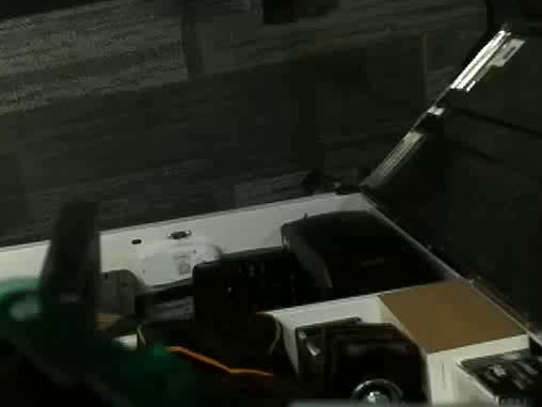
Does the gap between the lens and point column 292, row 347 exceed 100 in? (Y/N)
N
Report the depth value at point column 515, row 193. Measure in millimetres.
1183
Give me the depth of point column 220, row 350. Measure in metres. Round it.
1.01
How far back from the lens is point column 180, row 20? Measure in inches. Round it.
65
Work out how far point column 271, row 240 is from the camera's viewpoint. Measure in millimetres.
1601
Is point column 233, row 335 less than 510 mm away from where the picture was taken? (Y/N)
N
